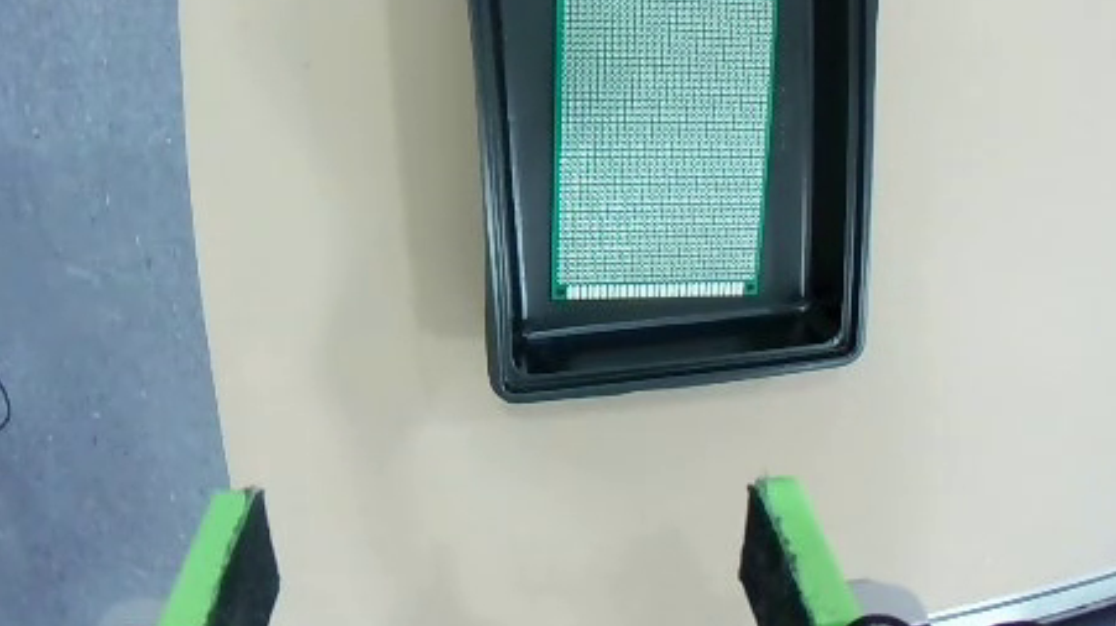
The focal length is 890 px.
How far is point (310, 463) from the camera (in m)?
0.348
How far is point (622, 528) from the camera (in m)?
0.365
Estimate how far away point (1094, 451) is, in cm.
37.7
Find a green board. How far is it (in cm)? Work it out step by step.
Position in the image: (664, 55)
Opposite edges: (554, 135), (767, 140)
Size in the image = √((767 - 554)² + (140 - 135)²) = 213 px
Actual size ≈ 7.9 cm
Depth = focal length · actual size / size in the image = 890 · 7.9 / 213 = 33.0 cm
